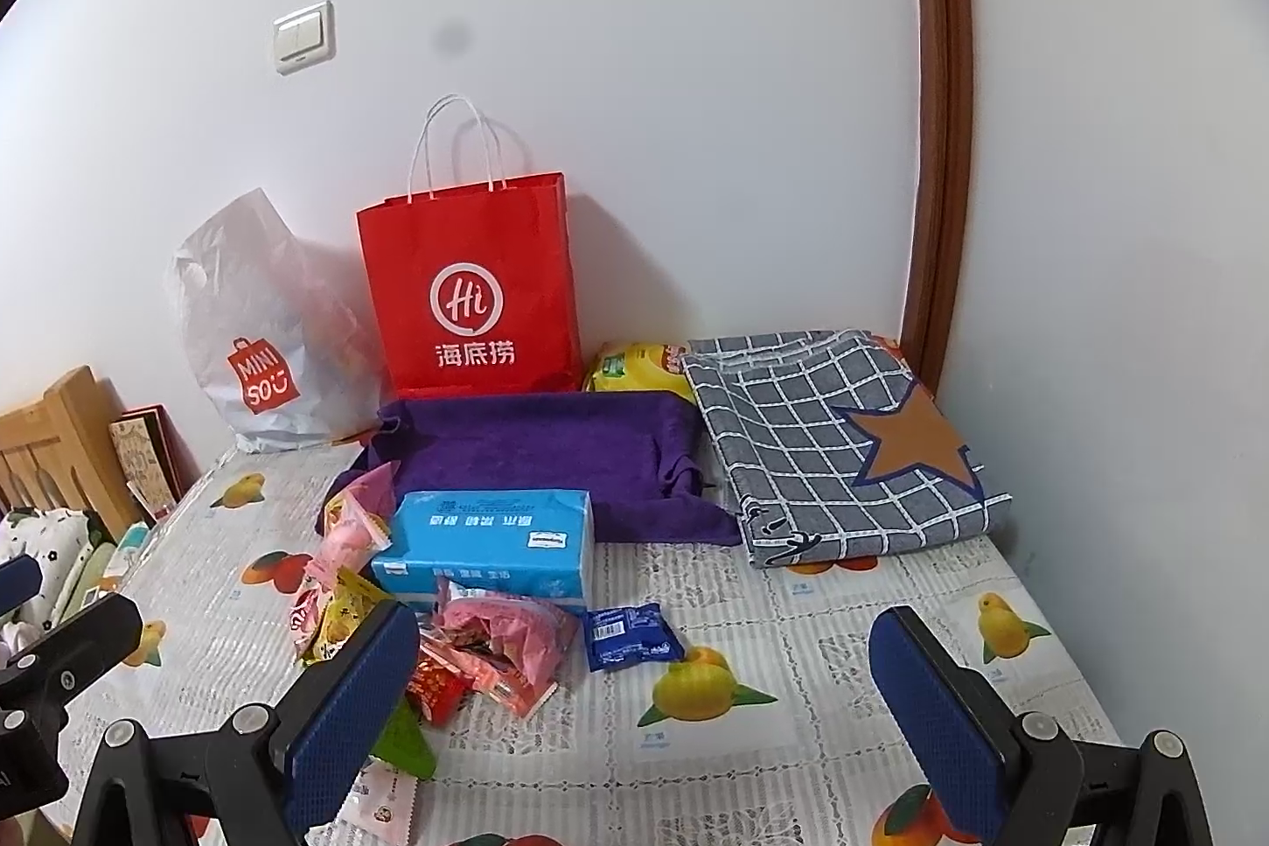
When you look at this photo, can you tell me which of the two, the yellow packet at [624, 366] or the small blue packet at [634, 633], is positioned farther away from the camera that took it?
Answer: the yellow packet
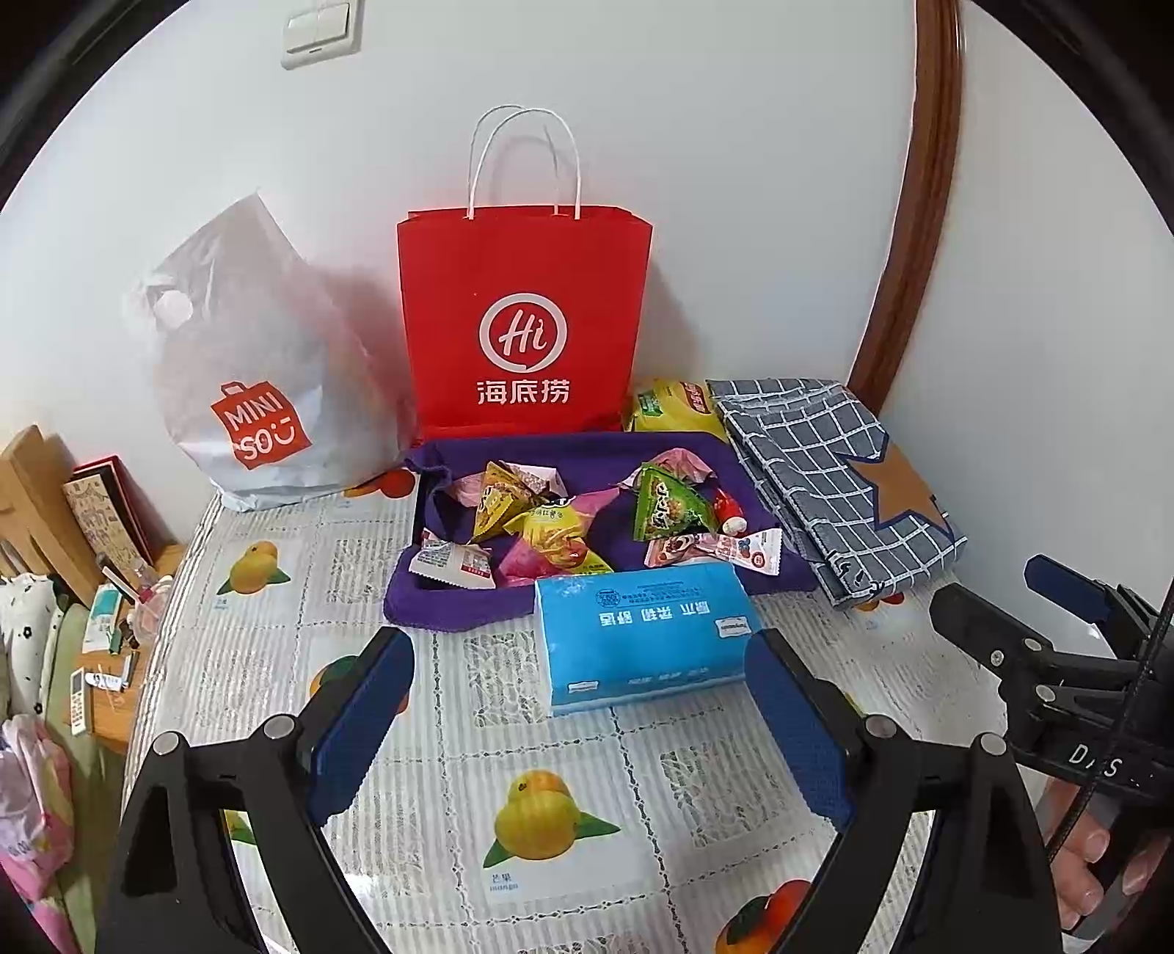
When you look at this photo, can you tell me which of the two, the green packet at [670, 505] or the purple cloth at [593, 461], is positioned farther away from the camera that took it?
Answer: the purple cloth
